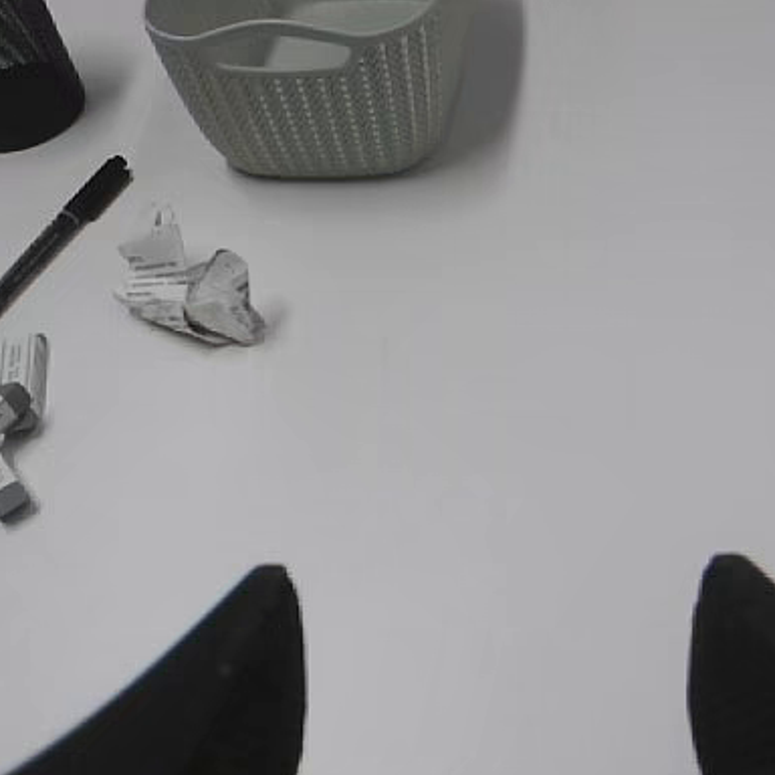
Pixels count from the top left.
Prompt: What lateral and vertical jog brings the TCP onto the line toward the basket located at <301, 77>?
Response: left: 8.6 centimetres / up: 3.0 centimetres

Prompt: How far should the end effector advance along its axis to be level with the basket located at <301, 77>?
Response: 40.0 centimetres

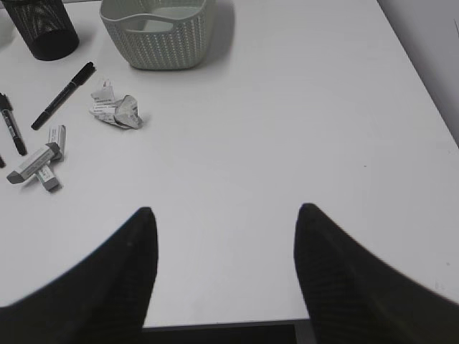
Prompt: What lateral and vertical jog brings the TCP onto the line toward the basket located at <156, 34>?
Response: left: 8.7 centimetres / up: 2.9 centimetres

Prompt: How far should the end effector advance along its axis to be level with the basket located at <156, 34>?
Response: 40.1 centimetres

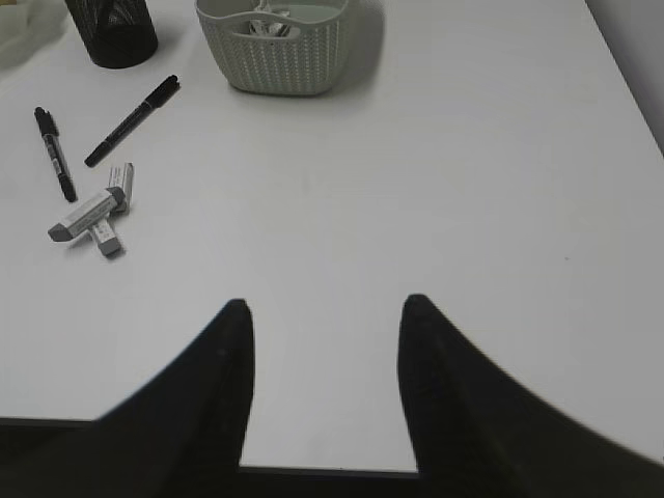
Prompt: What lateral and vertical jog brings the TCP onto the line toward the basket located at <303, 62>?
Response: left: 1.7 centimetres / up: 1.6 centimetres

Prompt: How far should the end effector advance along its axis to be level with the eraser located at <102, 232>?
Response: 28.6 centimetres

